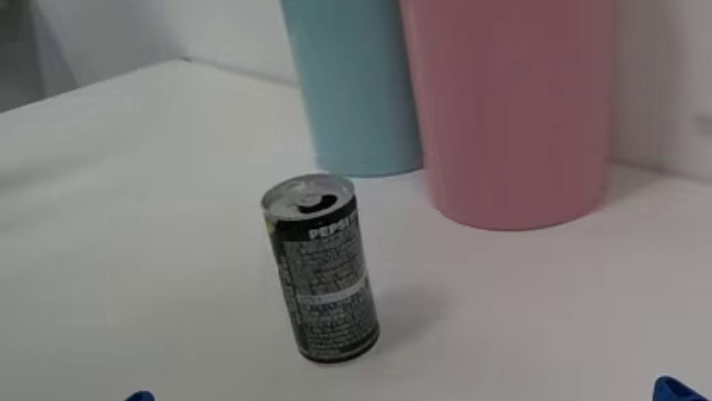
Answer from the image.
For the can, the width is 1.9 in.
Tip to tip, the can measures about 4.4 in.
